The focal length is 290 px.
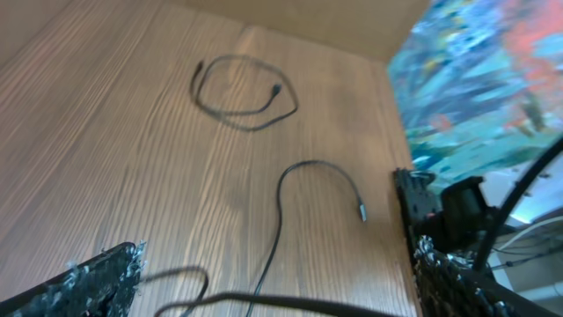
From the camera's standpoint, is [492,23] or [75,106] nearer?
[75,106]

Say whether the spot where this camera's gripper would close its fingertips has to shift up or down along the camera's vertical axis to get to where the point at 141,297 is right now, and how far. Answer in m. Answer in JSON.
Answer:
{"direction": "down", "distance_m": 0.141}

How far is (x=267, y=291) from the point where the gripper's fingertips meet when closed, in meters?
0.342

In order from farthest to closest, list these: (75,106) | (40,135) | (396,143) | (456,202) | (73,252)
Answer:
(396,143) > (75,106) > (40,135) > (456,202) > (73,252)

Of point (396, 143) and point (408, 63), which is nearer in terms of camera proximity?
point (396, 143)

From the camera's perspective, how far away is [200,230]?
0.425m

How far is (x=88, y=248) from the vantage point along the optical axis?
0.372 meters

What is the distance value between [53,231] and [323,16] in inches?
28.69

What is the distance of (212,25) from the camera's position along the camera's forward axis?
0.729m

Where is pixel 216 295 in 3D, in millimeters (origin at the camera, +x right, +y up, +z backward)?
(-88, -183, -381)

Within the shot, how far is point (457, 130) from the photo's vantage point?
1.092 meters

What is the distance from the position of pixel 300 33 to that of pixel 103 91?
1.691 feet

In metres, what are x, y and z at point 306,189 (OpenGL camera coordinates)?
(0.043, -0.056, -0.516)

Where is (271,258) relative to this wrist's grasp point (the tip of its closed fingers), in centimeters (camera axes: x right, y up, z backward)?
(-1.6, -11.6, -33.4)

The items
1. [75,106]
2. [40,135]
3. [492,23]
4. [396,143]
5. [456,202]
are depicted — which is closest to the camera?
[456,202]

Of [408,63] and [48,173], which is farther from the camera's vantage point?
[408,63]

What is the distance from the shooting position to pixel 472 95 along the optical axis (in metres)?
0.951

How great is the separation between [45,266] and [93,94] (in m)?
0.301

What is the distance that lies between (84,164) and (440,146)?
120.4cm

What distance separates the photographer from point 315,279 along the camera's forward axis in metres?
0.429

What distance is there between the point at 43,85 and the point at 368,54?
2.522 ft

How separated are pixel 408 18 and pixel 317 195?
0.557m

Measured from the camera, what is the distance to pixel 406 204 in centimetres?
52.9

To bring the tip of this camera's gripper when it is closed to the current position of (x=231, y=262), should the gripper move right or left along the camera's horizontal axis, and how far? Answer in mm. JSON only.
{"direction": "left", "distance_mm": 72}

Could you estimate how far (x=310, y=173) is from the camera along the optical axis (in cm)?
54.1

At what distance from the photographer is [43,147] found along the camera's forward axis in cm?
43.3

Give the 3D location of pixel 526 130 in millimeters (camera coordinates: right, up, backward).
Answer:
(917, 106, -1064)
